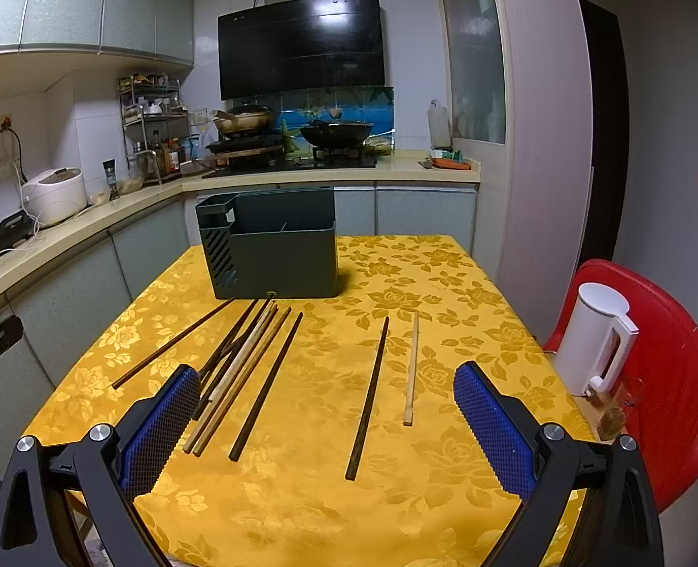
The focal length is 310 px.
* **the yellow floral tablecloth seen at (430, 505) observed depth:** 19 centimetres.
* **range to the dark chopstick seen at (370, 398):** 30 centimetres.
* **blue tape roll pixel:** Not in this picture.
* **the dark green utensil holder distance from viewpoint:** 46 centimetres.
